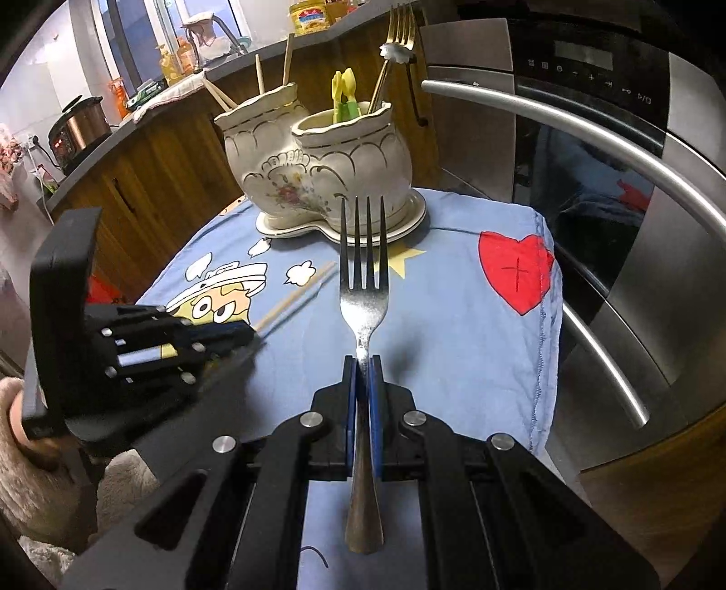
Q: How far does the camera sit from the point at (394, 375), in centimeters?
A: That's 16.7 centimeters.
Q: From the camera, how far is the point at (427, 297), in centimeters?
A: It's about 20.0 centimeters away.
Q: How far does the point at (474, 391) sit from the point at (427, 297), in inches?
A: 3.1 inches
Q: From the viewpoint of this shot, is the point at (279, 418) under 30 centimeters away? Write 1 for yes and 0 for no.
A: 1
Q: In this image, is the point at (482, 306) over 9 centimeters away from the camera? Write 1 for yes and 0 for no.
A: 1
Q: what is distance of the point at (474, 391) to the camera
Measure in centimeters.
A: Close to 14.7 centimeters.
